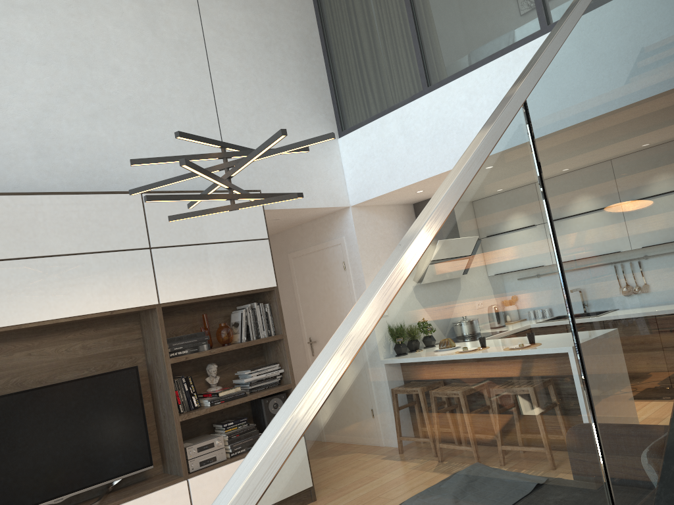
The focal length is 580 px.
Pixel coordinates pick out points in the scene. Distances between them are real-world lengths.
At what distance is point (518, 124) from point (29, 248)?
335 cm

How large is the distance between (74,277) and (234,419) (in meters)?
1.61

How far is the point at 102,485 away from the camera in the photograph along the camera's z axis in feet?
12.2

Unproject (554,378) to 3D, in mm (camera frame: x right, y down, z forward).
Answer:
(329, 190, 882)

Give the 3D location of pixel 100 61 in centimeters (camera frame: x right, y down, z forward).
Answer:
(-178, -144, 440)

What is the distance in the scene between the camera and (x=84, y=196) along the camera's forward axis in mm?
3790

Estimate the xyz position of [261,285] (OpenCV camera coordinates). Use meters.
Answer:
(-0.59, 0.25, 4.56)

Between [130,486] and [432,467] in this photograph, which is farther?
[130,486]

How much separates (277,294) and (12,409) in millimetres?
1975

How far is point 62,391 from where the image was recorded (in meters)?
3.67

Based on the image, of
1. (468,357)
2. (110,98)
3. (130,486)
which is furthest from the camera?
(110,98)

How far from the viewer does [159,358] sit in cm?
401

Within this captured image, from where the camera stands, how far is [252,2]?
550cm

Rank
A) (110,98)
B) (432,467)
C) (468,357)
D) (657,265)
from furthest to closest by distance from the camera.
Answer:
(110,98), (657,265), (468,357), (432,467)

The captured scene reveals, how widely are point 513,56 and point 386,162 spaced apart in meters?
1.49

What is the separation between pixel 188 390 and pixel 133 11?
301cm

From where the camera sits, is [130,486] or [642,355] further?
[130,486]

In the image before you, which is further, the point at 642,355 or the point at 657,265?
the point at 657,265

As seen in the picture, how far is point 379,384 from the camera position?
0.65 metres

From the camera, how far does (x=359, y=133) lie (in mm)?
5677

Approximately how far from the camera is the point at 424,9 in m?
5.04

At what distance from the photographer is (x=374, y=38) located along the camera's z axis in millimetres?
5490

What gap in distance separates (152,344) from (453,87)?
3108mm
